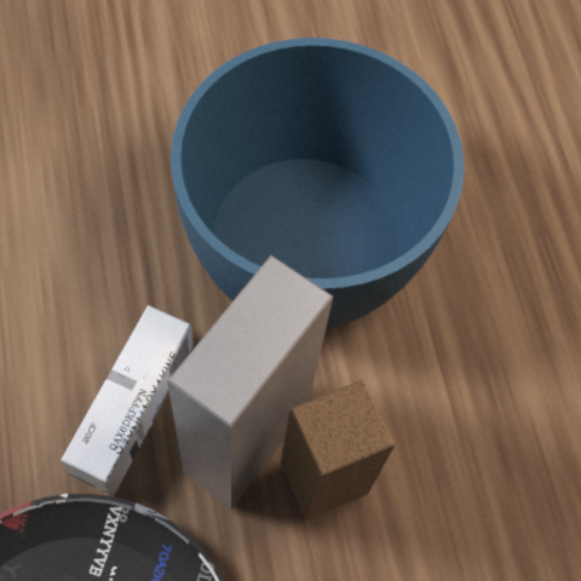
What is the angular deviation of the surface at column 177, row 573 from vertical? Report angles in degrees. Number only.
64
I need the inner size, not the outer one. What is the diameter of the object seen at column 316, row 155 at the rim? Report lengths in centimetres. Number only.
12.2
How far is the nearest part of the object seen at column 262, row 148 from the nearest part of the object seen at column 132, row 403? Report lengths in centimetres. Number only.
2.2
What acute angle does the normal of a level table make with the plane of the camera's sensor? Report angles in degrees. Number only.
65
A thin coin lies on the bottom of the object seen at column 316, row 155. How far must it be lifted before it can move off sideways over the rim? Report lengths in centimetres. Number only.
8.0
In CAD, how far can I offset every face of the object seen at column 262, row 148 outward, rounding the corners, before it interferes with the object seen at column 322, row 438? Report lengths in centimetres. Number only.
4.2
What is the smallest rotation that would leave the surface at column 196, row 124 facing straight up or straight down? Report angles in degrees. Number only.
88
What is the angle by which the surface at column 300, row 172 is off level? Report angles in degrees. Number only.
0
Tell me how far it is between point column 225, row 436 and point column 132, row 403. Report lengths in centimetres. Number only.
10.7
